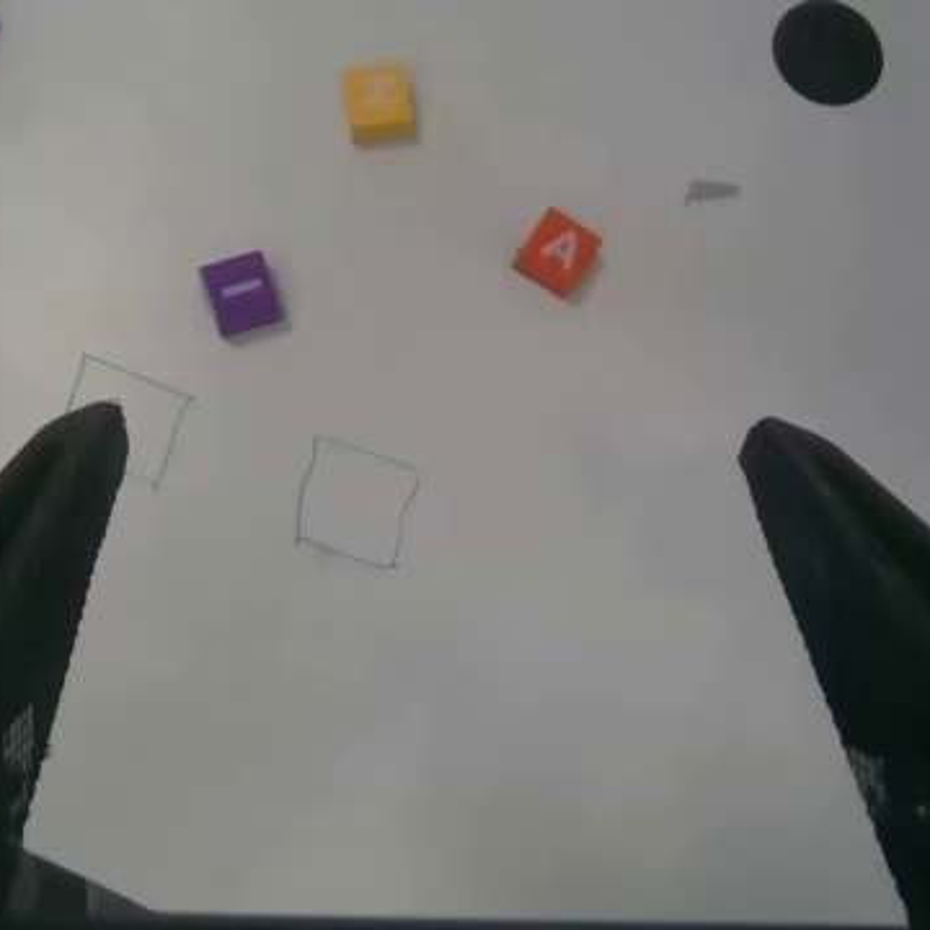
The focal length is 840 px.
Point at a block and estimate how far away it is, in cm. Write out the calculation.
Pixel: (556, 259)
Opposite edges: (541, 282), (577, 225)
Size in the image = sqrt((577 - 541)^2 + (282 - 225)^2) = 67 px
Physical size ≈ 3.1 cm
Distance from the camera = focal length * physical size / size in the image = 840 * 3.1 / 67 = 38.9 cm
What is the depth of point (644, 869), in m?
0.365
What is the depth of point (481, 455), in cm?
38.6
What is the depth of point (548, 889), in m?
0.361
